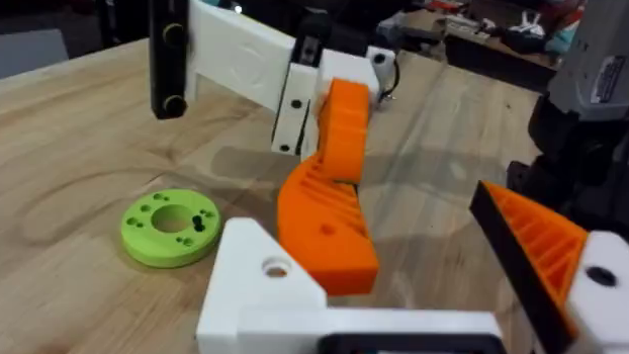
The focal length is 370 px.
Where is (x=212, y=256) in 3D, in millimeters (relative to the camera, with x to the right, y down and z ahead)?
(-95, 74, 342)

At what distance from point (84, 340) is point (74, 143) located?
26.4 centimetres

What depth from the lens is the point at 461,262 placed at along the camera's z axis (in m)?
0.395

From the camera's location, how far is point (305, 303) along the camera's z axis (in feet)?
0.331

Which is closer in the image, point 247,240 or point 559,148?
point 247,240

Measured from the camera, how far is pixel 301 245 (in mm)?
148

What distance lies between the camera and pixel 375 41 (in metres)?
0.252

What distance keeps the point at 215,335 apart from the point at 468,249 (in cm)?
38.0

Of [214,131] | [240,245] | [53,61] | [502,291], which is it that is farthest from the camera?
[53,61]

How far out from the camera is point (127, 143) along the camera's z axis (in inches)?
17.87

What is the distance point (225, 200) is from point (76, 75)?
0.361 meters

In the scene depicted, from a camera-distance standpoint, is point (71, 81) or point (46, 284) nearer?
point (46, 284)

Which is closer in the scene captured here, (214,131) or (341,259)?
(341,259)

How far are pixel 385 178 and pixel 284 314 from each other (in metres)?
0.410

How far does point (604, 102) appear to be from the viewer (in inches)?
14.03

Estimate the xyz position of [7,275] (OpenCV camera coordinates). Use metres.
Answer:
(-0.248, 0.080, 0.293)

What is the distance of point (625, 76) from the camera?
339 mm

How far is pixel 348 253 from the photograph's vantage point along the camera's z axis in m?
0.146

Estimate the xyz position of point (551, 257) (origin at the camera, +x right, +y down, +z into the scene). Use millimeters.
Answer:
(80, 27, 126)

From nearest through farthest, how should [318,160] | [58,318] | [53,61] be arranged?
[318,160] < [58,318] < [53,61]

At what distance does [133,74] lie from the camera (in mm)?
597

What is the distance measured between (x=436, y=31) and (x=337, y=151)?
1578 mm

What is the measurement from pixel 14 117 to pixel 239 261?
49.9cm
